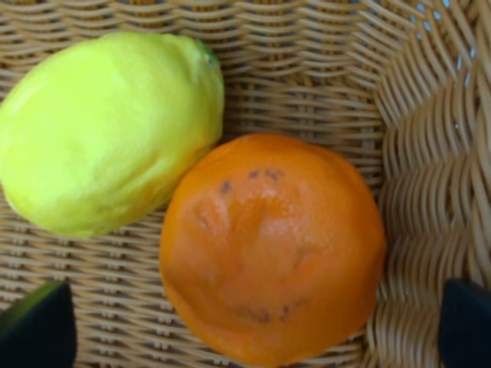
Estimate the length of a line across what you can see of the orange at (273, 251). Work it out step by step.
Physical size ≈ 6.7 cm
Endpoints: (163, 229), (381, 273)
Apparent size = sqrt((381 - 163)^2 + (273 - 229)^2) = 222 px
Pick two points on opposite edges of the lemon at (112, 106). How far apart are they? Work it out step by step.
Physical size ≈ 6.5 cm
Endpoints: (112, 33), (112, 231)
Apparent size = 231 - 33 = 198 px
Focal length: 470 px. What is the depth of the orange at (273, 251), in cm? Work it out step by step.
Depth = focal length * physical size / apparent size = 470 * 6.7 / 222 = 14.2 cm
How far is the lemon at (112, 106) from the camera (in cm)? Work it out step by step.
Depth = focal length * physical size / apparent size = 470 * 6.5 / 198 = 15.4 cm
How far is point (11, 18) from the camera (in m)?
0.19
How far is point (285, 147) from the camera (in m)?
0.14
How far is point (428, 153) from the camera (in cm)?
15.4
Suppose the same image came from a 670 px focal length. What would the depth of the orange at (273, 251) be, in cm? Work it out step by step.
Depth = focal length * physical size / apparent size = 670 * 6.7 / 222 = 20.2 cm
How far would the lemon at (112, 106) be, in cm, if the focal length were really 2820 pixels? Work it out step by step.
Depth = focal length * physical size / apparent size = 2820 * 6.5 / 198 = 92.6 cm
